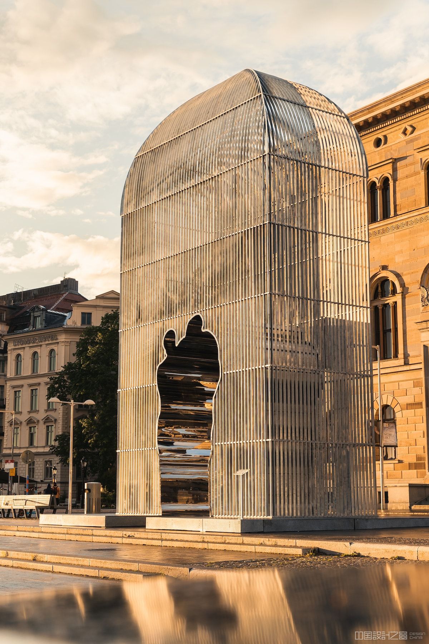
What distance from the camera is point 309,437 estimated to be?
20703mm

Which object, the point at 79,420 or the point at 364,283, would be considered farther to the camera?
the point at 79,420

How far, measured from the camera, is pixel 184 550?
1620 centimetres

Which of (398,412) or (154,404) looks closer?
(154,404)

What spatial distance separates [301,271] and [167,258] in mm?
5002

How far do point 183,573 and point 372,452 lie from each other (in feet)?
36.4

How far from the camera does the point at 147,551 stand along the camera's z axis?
16.0 metres

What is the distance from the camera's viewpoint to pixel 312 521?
19.7 meters

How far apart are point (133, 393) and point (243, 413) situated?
588cm

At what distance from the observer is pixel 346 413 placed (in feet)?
70.7

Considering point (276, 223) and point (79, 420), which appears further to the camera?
point (79, 420)

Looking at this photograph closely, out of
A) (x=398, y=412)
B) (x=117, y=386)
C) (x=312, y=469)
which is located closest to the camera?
(x=312, y=469)

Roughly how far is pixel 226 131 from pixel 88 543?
11378mm

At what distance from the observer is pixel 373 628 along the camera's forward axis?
724 cm

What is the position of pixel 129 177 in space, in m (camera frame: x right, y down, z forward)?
(-2.78, -4.74, 27.02)

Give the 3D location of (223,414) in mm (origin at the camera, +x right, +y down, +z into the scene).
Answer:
(230, 2431, 21641)

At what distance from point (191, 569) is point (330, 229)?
41.1 feet

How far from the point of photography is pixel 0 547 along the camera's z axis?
1753cm

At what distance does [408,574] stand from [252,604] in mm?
2695

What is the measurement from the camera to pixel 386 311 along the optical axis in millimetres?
42656

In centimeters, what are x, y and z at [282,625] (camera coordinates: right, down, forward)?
(64, 285, 775)

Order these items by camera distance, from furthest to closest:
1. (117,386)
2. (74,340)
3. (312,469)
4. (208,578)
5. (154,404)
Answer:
(74,340) > (117,386) > (154,404) > (312,469) > (208,578)

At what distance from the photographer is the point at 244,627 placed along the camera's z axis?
7723mm
